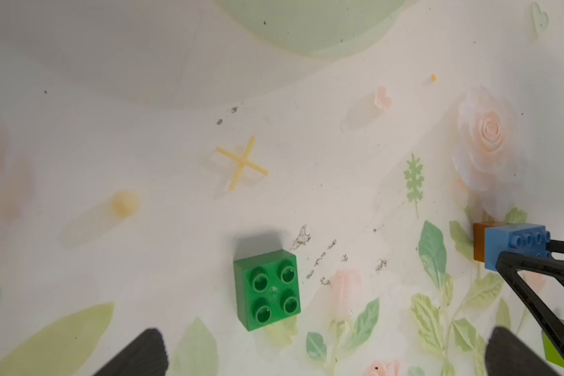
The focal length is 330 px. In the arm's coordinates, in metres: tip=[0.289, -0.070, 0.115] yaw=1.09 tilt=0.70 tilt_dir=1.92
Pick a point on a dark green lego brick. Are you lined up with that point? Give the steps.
Dark green lego brick: at (265, 274)
Where the gripper would land if it went straight down: (238, 263)
Gap right in the picture ≈ 0.012 m
Gap up in the picture ≈ -0.003 m
Picture right, in the arm's axes = (cos(yaw), sin(yaw)) = (cos(1.09), sin(1.09)) = (0.462, 0.887)
Picture up, in the arm's axes = (-sin(yaw), cos(yaw)) = (-0.887, 0.462)
Move = gap right · picture right + gap up · picture up = 0.012 · (0.462, 0.887) + (-0.003) · (-0.887, 0.462) = (0.008, 0.009) m
Target = tip + move = (0.289, -0.070) + (0.008, 0.009) = (0.297, -0.061) m
Distance to move = √(0.008² + 0.009²) = 0.012 m
Lined up (within 0.02 m)? 0.012 < 0.02, so yes
